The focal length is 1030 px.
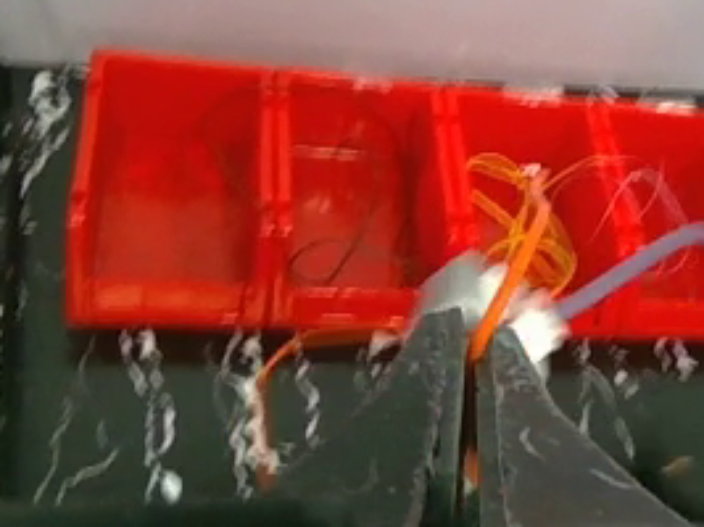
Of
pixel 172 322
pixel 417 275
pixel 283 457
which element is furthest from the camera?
pixel 417 275

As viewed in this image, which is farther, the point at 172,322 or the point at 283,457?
the point at 172,322

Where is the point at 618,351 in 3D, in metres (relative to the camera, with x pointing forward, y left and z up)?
(0.738, -0.195, -0.065)

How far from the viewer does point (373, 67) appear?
2.729 ft

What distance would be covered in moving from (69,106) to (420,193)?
0.261 m

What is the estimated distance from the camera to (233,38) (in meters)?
0.785

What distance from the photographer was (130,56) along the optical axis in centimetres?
70.1

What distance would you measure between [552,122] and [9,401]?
1.369ft

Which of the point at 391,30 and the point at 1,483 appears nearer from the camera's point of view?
the point at 1,483

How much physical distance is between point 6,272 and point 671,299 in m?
0.470

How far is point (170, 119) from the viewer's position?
745 millimetres

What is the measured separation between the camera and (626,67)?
869 mm

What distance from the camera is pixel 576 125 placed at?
761mm

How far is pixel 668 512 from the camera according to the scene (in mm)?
78

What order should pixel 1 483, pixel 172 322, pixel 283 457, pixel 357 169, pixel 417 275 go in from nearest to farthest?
pixel 283 457 < pixel 1 483 < pixel 172 322 < pixel 417 275 < pixel 357 169

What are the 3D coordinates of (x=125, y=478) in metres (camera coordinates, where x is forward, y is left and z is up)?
(0.629, 0.130, -0.125)

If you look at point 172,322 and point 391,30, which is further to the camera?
point 391,30

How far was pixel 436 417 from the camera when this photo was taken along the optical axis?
0.105 m

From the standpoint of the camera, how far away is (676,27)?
833 millimetres

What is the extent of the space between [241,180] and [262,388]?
0.161 m

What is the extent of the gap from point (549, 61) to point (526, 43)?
0.035 meters

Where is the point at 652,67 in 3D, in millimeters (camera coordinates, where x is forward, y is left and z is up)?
(874, -265, 173)

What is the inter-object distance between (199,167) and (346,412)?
2.180ft
